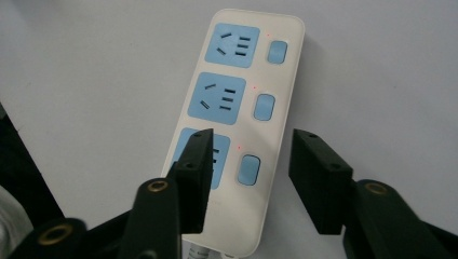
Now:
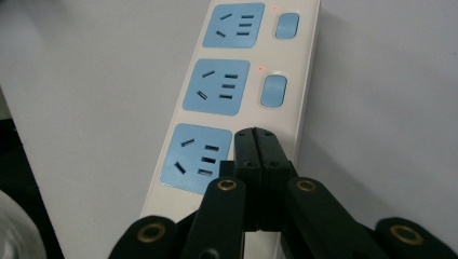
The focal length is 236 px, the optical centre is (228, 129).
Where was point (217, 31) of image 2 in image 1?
[218, 48]
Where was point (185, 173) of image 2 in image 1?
hidden
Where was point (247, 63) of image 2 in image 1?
[244, 81]
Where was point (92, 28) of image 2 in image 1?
[86, 18]
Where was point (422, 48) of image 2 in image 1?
[376, 78]
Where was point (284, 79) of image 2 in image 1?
[273, 98]
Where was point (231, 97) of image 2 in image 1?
[230, 109]
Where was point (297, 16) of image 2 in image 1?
[286, 45]
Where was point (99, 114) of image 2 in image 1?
[100, 108]
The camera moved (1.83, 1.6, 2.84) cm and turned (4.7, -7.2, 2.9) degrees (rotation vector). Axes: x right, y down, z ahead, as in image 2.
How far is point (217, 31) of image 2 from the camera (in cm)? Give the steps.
Match in image 1: (218, 48)
Lens distortion: small
Without the rotation = (218, 48) rotated by (-4.7, 7.2, -2.9) degrees = (244, 69)
Shift in y = 69 − 31 = 38 px
Pixels from centre = 69 − 129 = -60 px
Depth = (focal length × move down − pixels from centre × move ahead) ÷ shift = (236 × 1.6 − (-60) × 2.84) ÷ 38 = (377.6 − (-170.4)) ÷ 38 = 548 ÷ 38 = 14.4 cm
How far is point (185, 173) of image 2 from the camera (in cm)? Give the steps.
Match in image 1: hidden, so can't triangulate
Depth ≈ 11.9 cm
